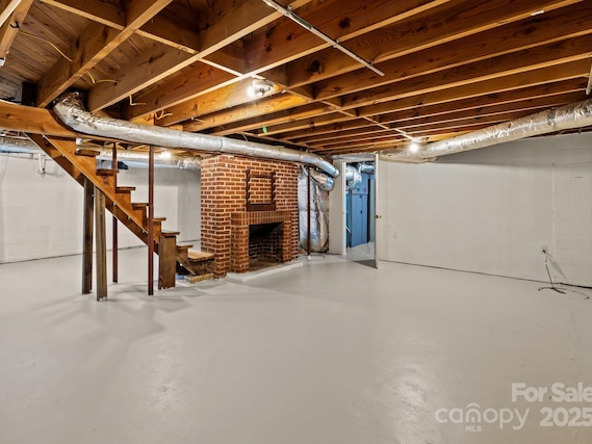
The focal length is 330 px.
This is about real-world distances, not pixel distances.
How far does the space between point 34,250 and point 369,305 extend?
19.7 feet

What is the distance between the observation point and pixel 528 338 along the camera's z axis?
2.69 meters

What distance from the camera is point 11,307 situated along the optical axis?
3.23 meters

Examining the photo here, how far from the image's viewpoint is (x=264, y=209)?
5.19 meters

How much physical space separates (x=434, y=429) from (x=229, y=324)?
1.80 m

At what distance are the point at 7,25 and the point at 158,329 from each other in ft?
7.39

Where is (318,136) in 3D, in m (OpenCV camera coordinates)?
(0.32, -1.23, 4.69)

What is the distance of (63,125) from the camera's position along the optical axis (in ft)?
9.56

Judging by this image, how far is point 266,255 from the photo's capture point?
5803 millimetres

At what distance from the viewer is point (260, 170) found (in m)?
5.16

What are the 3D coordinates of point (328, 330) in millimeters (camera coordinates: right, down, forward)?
(272, 922, 2785)

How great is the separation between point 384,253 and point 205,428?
500 cm

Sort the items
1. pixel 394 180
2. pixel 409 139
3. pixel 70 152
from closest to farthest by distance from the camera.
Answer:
pixel 70 152
pixel 409 139
pixel 394 180

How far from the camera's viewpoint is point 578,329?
290 centimetres

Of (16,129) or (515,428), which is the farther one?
(16,129)

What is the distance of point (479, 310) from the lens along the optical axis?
11.0 ft

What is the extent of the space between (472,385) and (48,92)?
372cm

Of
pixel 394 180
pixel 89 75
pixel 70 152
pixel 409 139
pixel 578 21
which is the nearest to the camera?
pixel 578 21

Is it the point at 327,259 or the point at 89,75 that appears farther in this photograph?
the point at 327,259

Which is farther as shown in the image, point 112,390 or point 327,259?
point 327,259

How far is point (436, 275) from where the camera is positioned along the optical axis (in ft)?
16.1

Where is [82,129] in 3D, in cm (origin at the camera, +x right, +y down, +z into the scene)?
(-195, -84, 291)

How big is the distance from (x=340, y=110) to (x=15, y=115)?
281cm
